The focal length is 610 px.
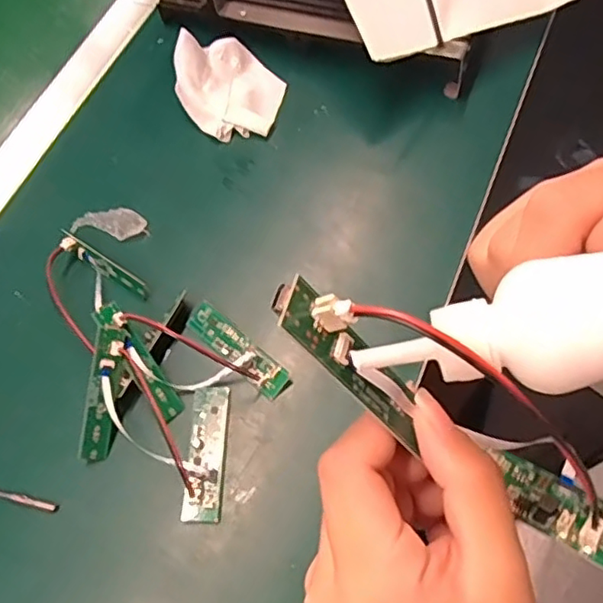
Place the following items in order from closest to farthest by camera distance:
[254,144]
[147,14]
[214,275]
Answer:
[214,275], [254,144], [147,14]

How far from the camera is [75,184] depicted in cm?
48.9

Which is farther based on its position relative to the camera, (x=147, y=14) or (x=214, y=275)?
(x=147, y=14)

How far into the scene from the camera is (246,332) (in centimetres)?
41.7

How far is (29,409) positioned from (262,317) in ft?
0.548

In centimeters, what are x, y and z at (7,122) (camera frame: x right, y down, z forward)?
(-53.3, -32.4, 110.5)

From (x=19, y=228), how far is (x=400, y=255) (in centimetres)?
29.2

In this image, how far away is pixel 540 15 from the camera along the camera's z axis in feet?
1.622

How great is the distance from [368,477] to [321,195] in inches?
13.06

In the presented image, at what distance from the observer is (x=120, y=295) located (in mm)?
445

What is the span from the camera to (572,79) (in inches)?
54.36

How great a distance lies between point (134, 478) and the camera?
0.386 m

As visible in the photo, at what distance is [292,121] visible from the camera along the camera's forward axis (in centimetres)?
50.2

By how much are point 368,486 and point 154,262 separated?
1.058 feet

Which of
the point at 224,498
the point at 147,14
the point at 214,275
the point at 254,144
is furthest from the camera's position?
the point at 147,14

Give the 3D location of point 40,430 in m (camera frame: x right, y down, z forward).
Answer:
(-0.171, 0.085, 0.400)

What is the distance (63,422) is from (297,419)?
15.4cm

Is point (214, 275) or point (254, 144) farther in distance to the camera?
point (254, 144)

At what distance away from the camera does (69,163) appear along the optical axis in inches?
19.74

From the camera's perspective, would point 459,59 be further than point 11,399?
Yes

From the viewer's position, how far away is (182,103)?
1.649ft

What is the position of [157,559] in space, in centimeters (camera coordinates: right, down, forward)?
(-8.6, 15.5, 36.7)

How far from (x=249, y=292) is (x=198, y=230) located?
70 mm
